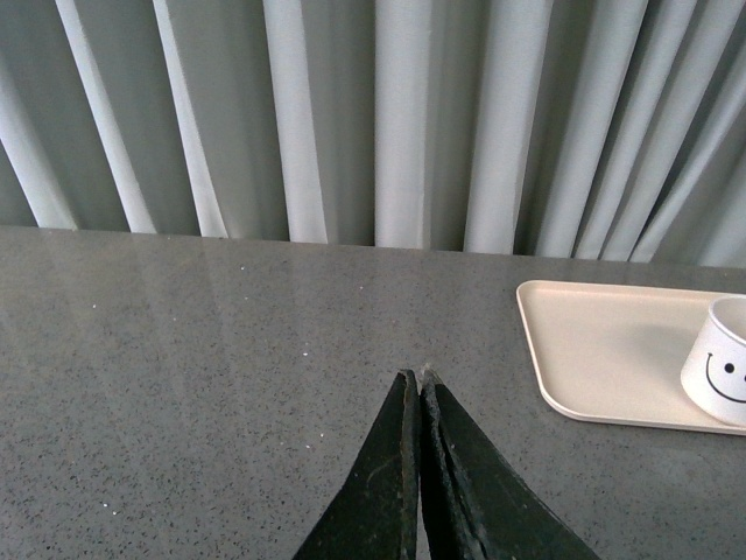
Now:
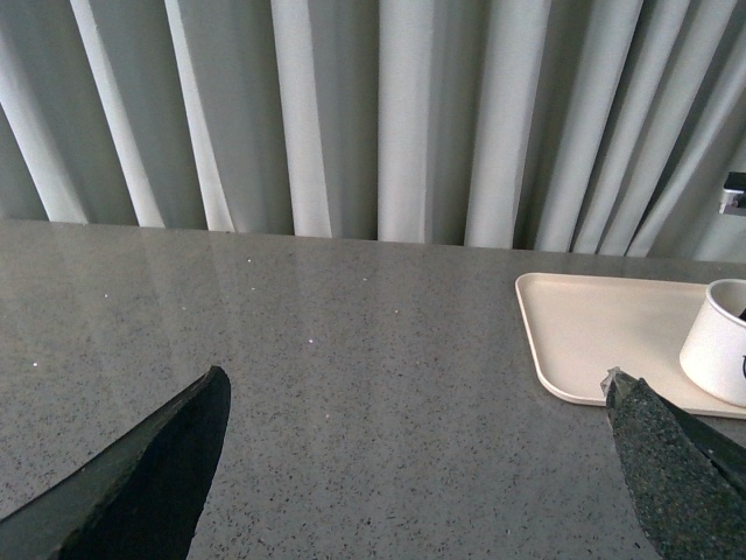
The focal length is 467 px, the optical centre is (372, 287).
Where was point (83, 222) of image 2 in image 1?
[72, 228]
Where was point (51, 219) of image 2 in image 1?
[40, 225]
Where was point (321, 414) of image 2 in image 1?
[315, 433]
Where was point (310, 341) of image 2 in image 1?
[305, 354]
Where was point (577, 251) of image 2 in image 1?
[580, 256]
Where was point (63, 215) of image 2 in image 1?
[52, 221]
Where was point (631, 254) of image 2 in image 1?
[634, 260]
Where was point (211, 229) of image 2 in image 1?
[204, 234]
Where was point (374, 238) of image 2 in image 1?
[371, 243]
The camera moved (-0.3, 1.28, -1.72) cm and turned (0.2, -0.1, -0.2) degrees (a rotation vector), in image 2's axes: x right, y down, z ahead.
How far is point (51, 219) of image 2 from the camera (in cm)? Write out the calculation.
In image 1: (40, 225)
Lens distortion: small
With the camera's turn undone = (40, 225) rotated by (-0.2, 0.1, 0.2) degrees = (42, 226)
Shift in x = 42 - 51 = -9 px, too small to triangulate
Depth by eye: about 77.5 cm
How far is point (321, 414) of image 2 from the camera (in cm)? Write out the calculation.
In image 1: (315, 433)
Lens distortion: small
With the camera's turn undone = (315, 433) rotated by (-0.2, 0.1, 0.2) degrees = (315, 435)
Shift in y = 435 - 414 = 21 px
Pixels from centre = 435 - 287 = 148 px
Depth = (focal length * move down - pixels from centre * move ahead) / shift = (467 * 1.28 - 148 * (-1.72)) / 21 = (597.76 - (-254.56)) / 21 = 852.32 / 21 = 40.6 cm
